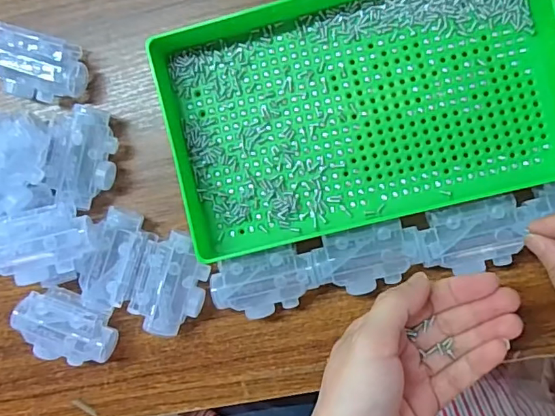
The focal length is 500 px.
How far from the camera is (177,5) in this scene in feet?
1.154

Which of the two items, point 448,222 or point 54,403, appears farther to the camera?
point 54,403

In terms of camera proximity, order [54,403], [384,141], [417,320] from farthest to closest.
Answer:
[54,403] → [384,141] → [417,320]

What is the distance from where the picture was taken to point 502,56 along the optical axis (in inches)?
12.56

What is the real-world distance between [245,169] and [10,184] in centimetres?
15.0

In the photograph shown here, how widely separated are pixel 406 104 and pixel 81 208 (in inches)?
9.06

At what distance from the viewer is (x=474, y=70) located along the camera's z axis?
32.1 centimetres

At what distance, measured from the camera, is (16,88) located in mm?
343

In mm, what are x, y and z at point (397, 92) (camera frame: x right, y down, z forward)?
(78, -76, 326)

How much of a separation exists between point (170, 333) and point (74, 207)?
0.108 m

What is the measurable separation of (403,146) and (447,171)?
32 mm

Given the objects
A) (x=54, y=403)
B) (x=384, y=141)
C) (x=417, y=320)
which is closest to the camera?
(x=417, y=320)

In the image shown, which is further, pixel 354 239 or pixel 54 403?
pixel 54 403

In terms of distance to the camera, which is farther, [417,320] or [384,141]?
[384,141]

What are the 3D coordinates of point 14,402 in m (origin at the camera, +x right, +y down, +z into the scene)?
(-0.194, 0.144, 0.367)

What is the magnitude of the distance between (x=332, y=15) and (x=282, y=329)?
216 millimetres

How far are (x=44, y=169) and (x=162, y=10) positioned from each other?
0.451ft

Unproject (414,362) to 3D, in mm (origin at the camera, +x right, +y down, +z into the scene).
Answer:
(81, 91, 292)

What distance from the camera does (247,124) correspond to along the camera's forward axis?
0.338 metres

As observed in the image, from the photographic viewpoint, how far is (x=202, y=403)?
36.0cm

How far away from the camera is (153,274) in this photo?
1.090 ft

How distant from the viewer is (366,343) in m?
0.257

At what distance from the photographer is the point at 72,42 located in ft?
1.169
